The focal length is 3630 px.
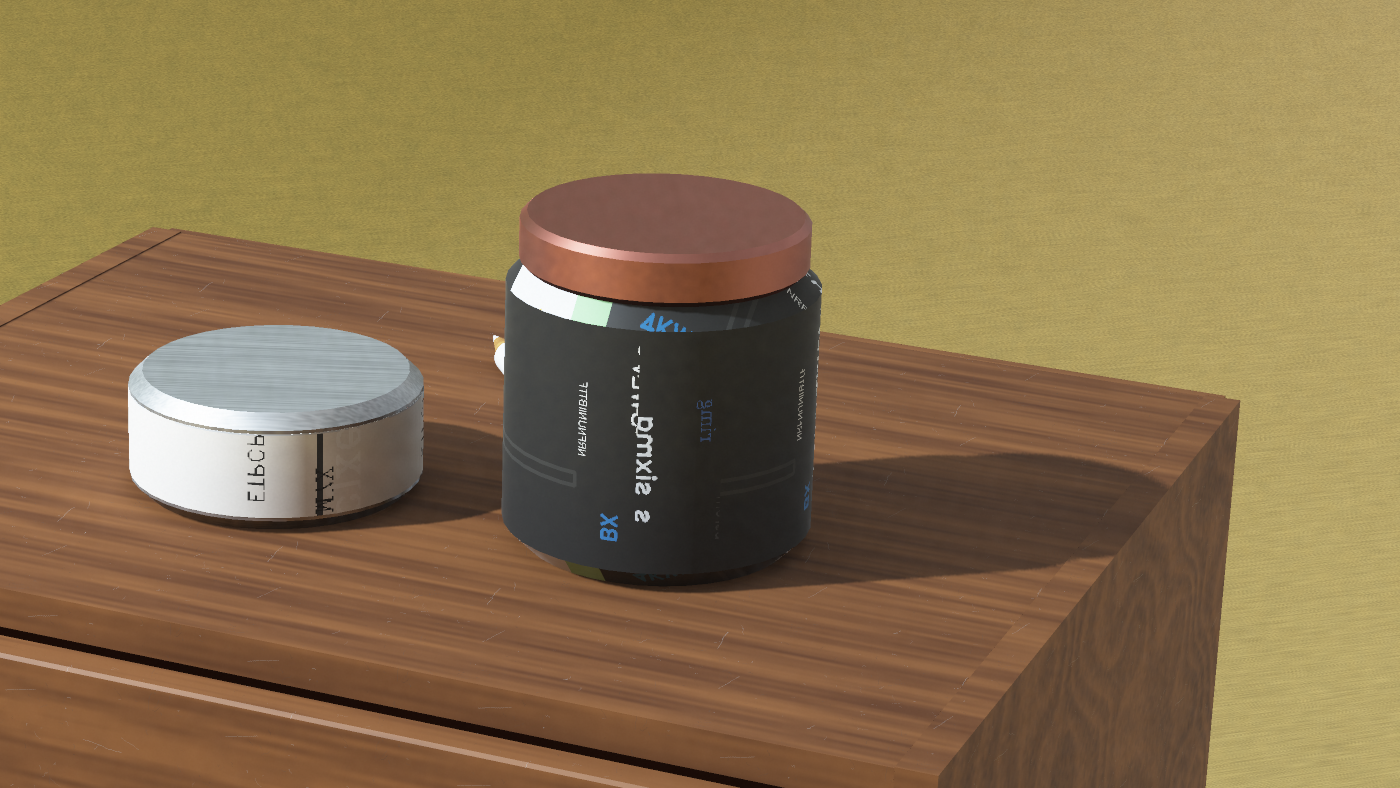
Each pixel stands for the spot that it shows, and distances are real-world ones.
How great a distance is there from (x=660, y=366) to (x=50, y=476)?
203 millimetres

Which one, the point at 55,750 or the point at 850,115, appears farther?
the point at 850,115

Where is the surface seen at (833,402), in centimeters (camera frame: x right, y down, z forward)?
(4.2, 0.3, 114.2)

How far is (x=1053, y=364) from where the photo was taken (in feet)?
8.652

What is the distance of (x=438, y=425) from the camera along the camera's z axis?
111.0cm

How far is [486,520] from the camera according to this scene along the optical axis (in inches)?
40.84

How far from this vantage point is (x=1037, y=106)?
10.897 feet

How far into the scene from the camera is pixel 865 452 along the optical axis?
1.100 metres

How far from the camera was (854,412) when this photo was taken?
113.4 centimetres

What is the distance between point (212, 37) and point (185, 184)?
495mm

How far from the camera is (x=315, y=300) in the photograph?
1.220m

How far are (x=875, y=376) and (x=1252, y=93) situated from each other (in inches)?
90.15

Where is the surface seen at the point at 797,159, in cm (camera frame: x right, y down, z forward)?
(8.4, -20.2, 312.6)

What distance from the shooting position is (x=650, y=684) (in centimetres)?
93.4

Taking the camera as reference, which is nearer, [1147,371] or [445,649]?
[445,649]

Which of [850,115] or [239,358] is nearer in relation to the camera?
[239,358]

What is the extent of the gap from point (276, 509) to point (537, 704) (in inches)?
5.12

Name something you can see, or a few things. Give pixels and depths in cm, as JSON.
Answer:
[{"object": "jar", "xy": [660, 378], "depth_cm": 96.9}]
